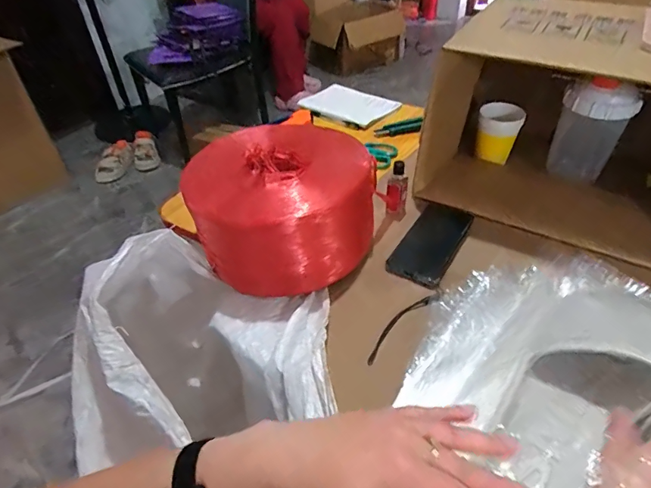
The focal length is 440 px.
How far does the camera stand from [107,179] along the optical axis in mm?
2037

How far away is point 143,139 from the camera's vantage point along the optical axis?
2219 millimetres

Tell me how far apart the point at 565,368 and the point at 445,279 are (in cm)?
20.5

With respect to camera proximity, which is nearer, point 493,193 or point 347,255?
point 347,255

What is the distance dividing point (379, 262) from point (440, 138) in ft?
0.742

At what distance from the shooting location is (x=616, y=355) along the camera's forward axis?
40.6 cm

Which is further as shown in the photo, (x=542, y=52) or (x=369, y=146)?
(x=369, y=146)

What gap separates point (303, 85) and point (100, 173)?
1259mm

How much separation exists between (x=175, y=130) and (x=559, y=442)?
7.433 feet

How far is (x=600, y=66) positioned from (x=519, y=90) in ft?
0.538

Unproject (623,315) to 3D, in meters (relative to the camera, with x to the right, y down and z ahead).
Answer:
(0.323, 0.077, 0.490)

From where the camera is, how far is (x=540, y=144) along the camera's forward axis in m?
0.767

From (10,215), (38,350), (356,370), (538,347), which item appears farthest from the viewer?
(10,215)

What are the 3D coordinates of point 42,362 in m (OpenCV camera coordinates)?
(-0.895, 0.375, 1.373)

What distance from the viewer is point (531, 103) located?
733 mm

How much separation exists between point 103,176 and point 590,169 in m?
1.959

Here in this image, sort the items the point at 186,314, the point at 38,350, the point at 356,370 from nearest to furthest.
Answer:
the point at 356,370, the point at 186,314, the point at 38,350

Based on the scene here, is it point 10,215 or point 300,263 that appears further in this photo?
point 10,215

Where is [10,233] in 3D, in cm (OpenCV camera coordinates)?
(-118.5, -4.0, 163.5)

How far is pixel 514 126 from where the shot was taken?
2.505 feet

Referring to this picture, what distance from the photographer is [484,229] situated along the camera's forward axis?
665 millimetres

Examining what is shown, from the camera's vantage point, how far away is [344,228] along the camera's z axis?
57.7 cm

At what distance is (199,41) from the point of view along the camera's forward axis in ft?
5.945
